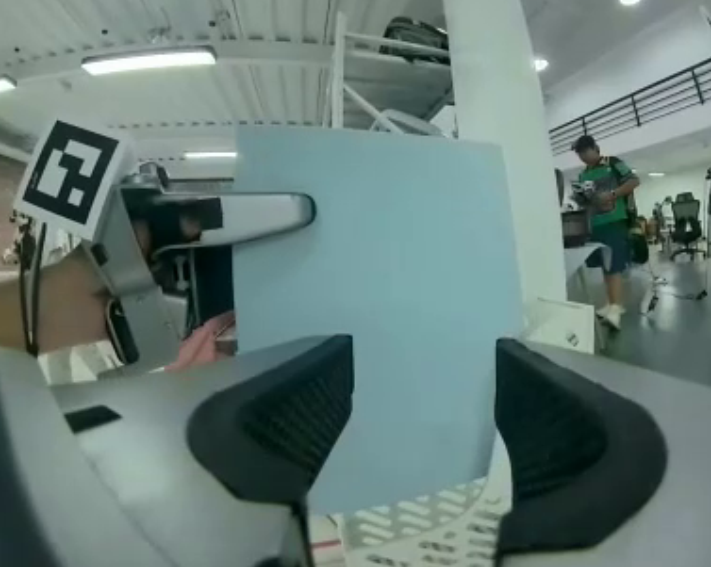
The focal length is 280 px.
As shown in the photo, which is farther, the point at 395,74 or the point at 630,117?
the point at 630,117

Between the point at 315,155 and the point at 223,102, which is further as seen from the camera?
the point at 223,102

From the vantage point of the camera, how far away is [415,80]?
40.15 inches

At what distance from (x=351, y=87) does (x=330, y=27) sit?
1.328 metres

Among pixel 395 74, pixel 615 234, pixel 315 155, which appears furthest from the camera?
pixel 615 234

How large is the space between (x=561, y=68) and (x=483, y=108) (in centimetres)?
730.3

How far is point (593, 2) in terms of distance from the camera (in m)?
2.430

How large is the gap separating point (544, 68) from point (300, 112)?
6.323 metres

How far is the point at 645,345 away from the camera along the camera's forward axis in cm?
135.3

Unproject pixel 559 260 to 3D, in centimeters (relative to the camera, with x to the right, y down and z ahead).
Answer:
(64.9, -4.0, 77.7)

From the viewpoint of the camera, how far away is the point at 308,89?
281.0 centimetres

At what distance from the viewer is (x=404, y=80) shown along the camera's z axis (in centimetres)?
102.8

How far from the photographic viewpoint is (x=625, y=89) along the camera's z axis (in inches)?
130.86

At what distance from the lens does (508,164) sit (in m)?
0.724

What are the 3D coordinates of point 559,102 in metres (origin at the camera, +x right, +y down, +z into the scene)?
(5.207, -4.497, 5.083)

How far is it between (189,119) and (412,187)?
182.40 inches

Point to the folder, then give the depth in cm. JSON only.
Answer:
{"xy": [374, 294], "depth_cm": 20.8}

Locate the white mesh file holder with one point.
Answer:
(400,543)

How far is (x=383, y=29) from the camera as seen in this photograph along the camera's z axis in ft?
5.682
